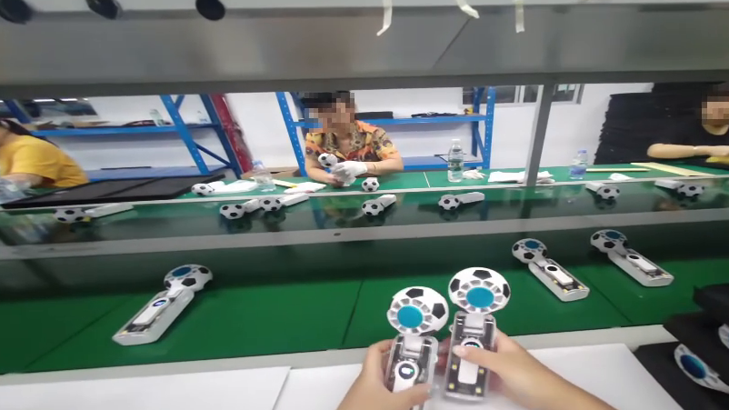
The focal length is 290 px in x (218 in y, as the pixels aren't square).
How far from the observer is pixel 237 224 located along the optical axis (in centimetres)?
98.1

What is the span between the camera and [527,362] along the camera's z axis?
0.833 feet

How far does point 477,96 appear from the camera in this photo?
10.410 feet

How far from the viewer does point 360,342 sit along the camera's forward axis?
0.40 metres

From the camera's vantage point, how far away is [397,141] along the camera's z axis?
3.59m

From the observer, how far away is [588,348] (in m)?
0.30

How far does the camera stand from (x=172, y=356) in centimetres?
45.9
